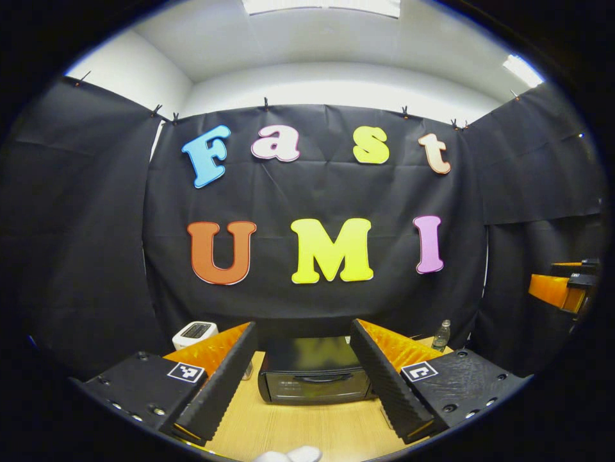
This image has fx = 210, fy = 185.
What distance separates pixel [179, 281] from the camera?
I'd say 71.5 centimetres.

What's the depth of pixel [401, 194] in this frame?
It's about 80.7 centimetres away.

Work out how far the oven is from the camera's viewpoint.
It's roughly 32.1 centimetres from the lens.

